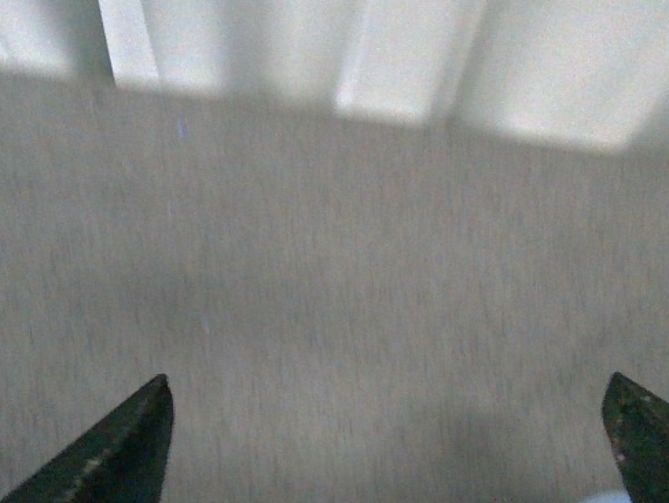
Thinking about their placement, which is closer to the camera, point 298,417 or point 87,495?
point 87,495

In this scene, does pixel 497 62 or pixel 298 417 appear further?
pixel 497 62

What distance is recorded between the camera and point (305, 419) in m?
0.333

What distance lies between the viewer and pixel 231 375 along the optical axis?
344 mm

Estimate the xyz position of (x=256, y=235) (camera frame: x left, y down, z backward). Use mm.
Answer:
(59, -12, -413)

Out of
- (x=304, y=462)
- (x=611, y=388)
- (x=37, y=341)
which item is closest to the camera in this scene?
(x=611, y=388)

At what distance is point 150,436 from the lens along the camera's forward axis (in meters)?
0.086

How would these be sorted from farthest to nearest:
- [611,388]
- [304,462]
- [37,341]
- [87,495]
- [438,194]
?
[438,194]
[37,341]
[304,462]
[611,388]
[87,495]

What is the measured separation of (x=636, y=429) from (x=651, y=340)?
1.188ft

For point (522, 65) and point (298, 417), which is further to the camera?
point (522, 65)

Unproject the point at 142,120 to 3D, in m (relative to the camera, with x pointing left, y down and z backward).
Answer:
(0.164, -0.112, -0.471)

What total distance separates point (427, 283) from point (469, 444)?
120mm

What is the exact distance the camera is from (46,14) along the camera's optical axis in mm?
473

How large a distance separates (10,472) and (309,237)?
0.243 m

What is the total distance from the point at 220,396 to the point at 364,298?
0.121 m

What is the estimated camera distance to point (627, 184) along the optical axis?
493mm

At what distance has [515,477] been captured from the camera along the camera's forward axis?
326 millimetres

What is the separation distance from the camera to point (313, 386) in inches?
13.64

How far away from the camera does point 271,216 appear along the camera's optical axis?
425mm

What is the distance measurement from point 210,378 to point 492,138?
334mm

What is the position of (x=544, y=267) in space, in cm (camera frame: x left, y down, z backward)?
(-16.4, 1.3, -42.7)

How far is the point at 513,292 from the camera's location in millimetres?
409

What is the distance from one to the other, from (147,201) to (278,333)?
15.1 cm
